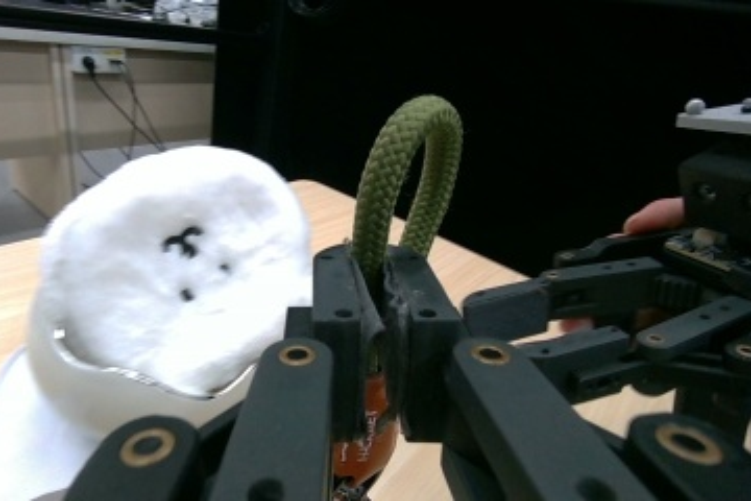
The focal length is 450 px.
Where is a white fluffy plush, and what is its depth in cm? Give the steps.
Position in the image: (178, 255)
Edges: (69, 345), (293, 196)
Size in pixels = sqrt((293 - 69)**2 + (345 - 196)**2) = 269 px
Physical size ~ 14.5 cm
Depth = focal length * physical size / size in pixels = 450 * 14.5 / 269 = 24.3 cm
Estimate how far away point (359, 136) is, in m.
1.324
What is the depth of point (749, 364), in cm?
13.5
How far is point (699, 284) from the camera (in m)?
0.181
